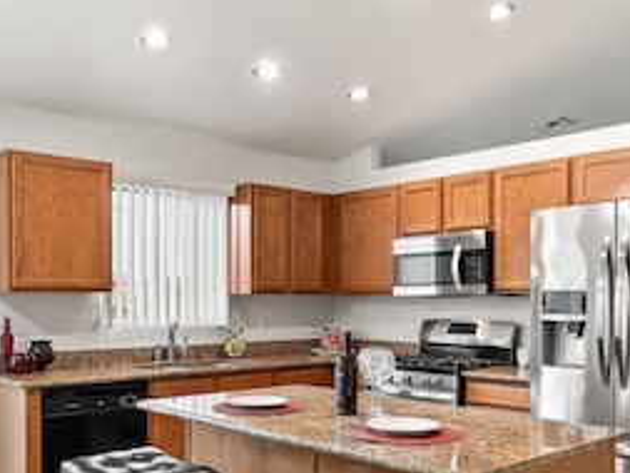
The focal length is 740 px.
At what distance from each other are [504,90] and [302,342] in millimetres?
2499

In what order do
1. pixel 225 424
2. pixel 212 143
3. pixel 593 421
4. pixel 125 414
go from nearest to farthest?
pixel 225 424, pixel 593 421, pixel 125 414, pixel 212 143

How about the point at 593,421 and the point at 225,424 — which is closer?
the point at 225,424

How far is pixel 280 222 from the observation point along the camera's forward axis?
558 centimetres

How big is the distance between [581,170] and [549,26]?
845 millimetres

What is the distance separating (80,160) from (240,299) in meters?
1.72

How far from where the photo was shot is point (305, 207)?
5.78 metres

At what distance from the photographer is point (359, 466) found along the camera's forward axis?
7.50ft

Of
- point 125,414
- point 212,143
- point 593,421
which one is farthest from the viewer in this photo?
point 212,143

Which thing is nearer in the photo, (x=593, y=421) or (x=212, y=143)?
(x=593, y=421)

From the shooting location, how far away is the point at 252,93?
4810 mm

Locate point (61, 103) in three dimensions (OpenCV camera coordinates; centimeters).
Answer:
(-154, -79, 461)

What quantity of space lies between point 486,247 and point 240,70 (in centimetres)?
193

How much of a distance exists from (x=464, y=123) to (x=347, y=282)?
1509mm

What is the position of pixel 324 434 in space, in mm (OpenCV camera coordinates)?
(31, 603, 2191)

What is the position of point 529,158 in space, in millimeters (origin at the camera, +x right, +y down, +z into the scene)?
(1365, -485, 4712)

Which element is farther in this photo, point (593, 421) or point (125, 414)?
point (125, 414)

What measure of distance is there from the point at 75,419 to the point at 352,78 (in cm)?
264

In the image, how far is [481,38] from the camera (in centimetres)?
435

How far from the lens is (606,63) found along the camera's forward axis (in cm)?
472

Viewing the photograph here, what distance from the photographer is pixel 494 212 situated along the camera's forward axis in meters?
4.84

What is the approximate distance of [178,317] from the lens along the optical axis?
529cm

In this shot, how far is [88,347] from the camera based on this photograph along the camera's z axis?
4762mm
